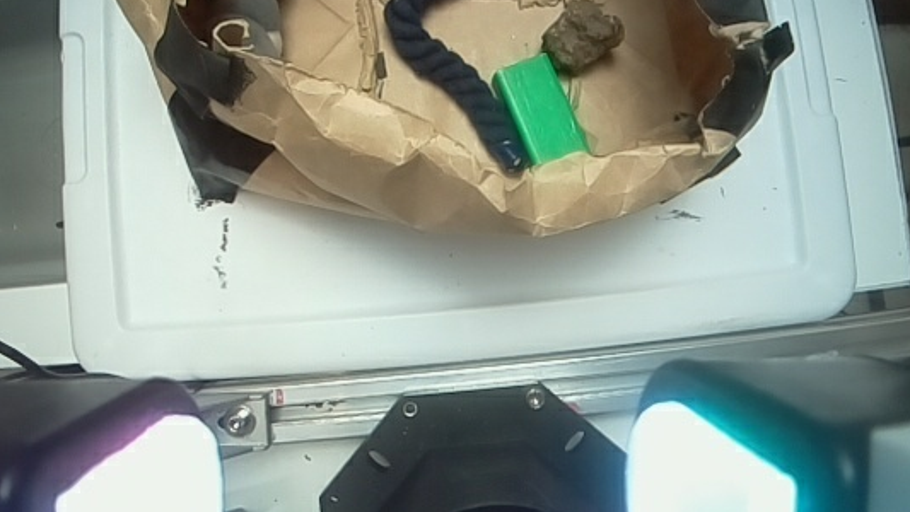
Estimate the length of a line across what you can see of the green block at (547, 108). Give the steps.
Real size ≈ 2.9 cm
Endpoints: (515, 124), (567, 99)
Size in the image = √((567 - 515)² + (124 - 99)²) = 58 px
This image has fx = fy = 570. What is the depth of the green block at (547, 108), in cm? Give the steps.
Distance from the camera = focal length · real size / size in the image = 570 · 2.9 / 58 = 28.5 cm
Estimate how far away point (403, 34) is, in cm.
29.2
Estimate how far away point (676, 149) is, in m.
0.191
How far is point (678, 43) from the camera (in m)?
0.289
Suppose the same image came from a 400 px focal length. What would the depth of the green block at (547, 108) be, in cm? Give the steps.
Distance from the camera = focal length · real size / size in the image = 400 · 2.9 / 58 = 20.0 cm
